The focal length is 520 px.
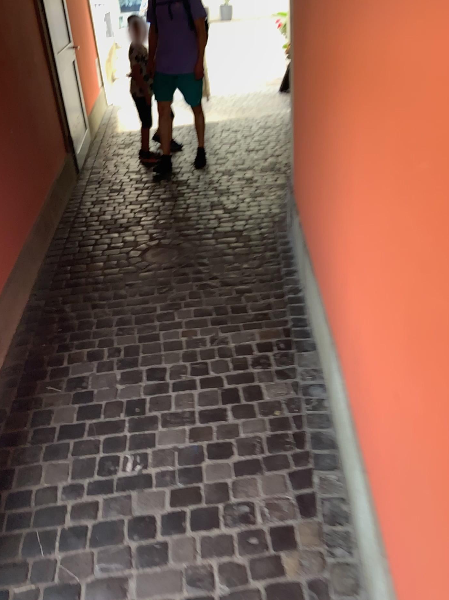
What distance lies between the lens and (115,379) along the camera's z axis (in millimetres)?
2247

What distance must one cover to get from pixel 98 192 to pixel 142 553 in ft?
11.2

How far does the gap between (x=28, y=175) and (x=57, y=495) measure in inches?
84.3

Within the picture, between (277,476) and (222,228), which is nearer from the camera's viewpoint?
(277,476)

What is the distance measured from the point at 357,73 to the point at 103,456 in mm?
1491

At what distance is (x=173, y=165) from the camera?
4.98m

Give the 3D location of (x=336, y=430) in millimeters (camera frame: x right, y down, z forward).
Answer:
(399, 465, 1855)

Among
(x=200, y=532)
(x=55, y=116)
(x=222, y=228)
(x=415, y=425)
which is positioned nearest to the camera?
(x=415, y=425)

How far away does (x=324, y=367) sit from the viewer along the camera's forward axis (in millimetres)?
2148

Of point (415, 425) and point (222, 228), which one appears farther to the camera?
point (222, 228)

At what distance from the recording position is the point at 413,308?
0.95 meters

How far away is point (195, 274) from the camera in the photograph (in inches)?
118

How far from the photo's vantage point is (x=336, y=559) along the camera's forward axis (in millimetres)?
1491

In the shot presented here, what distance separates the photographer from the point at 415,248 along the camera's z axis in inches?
36.0

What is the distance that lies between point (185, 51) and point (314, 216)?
9.25 feet

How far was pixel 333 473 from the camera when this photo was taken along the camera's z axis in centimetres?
175

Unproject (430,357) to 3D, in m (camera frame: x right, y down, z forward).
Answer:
(0.34, 0.09, 0.85)

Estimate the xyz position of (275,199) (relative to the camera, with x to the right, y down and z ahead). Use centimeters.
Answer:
(40, -79, 407)

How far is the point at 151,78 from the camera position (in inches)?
183

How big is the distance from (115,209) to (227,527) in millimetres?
2925

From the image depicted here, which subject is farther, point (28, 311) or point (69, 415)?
point (28, 311)

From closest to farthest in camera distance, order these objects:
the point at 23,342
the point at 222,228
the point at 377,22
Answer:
the point at 377,22, the point at 23,342, the point at 222,228

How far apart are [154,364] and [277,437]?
0.69m
